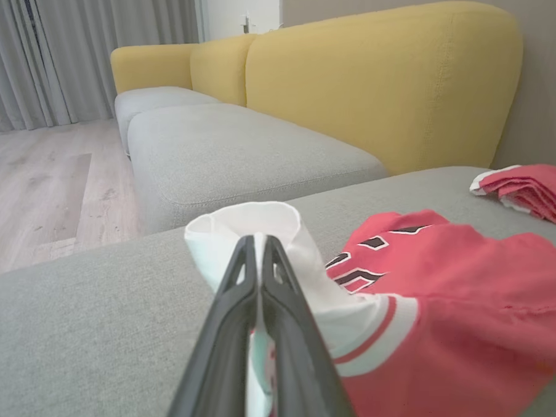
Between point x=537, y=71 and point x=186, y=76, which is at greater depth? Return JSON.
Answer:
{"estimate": "point x=186, y=76"}
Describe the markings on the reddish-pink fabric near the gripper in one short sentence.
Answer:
It has black markings outlined in white.
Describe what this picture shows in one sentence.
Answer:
A dark gripper is closed at a piece of white and reddish-pink cloth lying on a grey sofa with a yellow backrest, with curtains and a pale wood floor in the background.
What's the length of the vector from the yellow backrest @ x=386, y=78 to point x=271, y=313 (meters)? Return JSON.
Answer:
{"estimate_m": 0.806}
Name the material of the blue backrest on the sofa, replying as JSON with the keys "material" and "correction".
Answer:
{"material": "appears to be fabric", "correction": "The backrest is yellow, not blue."}
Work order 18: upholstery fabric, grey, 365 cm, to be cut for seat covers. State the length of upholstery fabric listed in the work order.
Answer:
The work order lists 365 cm of upholstery fabric.
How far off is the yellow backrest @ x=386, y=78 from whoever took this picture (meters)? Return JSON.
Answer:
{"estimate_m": 0.756}
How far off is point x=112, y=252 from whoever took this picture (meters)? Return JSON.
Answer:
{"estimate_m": 0.335}
